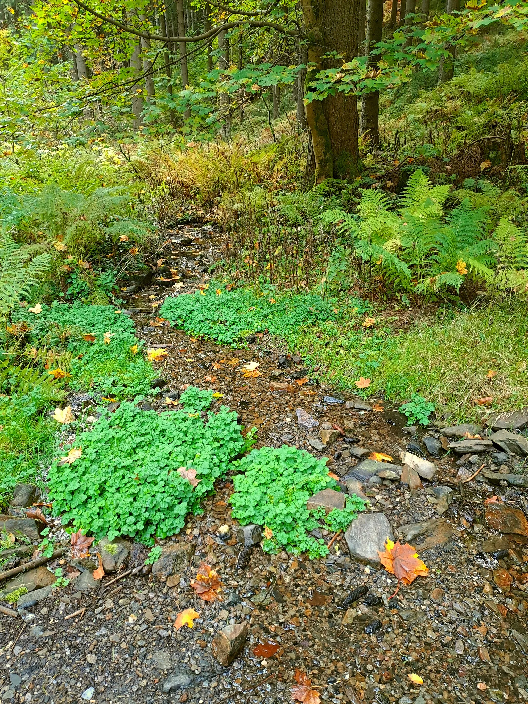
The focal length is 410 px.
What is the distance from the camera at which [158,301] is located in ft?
17.8

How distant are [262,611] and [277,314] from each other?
10.4 ft

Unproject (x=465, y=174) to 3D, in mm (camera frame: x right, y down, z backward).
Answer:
(3339, -2935, -6750)

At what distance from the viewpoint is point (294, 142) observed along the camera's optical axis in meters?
9.03

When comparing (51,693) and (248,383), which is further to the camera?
(248,383)

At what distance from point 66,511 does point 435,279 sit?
397cm

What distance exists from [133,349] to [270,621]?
295 centimetres

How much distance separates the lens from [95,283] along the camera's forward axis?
5223 mm

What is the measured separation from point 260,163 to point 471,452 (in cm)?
758

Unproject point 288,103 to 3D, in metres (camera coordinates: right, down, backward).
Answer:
(1.18, -12.19, -20.00)

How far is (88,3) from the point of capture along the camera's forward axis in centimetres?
536

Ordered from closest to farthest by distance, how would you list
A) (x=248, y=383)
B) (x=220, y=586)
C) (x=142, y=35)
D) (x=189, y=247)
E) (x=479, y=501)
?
(x=220, y=586)
(x=479, y=501)
(x=248, y=383)
(x=142, y=35)
(x=189, y=247)

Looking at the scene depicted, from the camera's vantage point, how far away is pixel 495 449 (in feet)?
10.3

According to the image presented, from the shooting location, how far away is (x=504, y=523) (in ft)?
8.79

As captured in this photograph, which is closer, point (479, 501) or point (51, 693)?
point (51, 693)

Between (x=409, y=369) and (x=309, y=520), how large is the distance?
1.81m

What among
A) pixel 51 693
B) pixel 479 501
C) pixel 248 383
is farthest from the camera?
pixel 248 383

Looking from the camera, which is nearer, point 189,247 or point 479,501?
point 479,501

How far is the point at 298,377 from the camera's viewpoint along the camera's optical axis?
4078 mm

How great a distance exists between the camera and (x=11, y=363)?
388 centimetres

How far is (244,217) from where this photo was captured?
6582 mm

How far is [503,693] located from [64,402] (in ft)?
11.7

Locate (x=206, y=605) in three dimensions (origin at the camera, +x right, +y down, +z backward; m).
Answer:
(-0.32, 1.43, -2.29)
